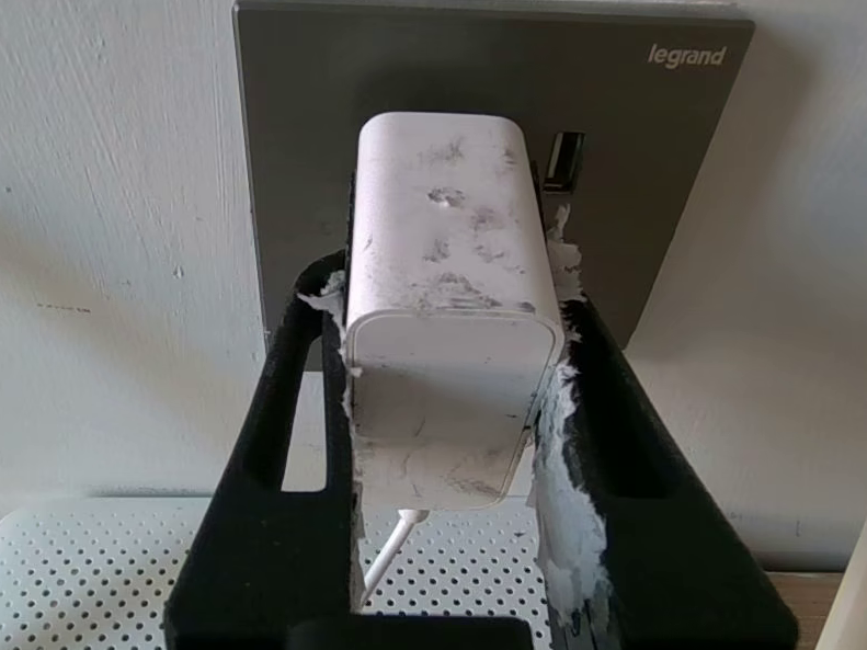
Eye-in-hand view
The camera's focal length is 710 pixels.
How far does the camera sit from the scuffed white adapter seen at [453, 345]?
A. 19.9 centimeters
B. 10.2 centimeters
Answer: B. 10.2 centimeters
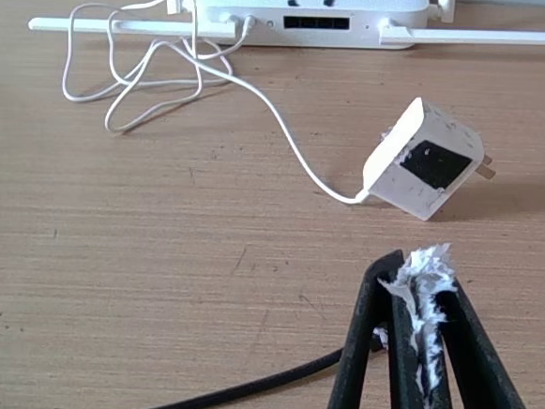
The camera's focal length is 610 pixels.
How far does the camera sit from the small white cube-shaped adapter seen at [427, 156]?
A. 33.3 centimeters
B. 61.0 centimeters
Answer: A. 33.3 centimeters
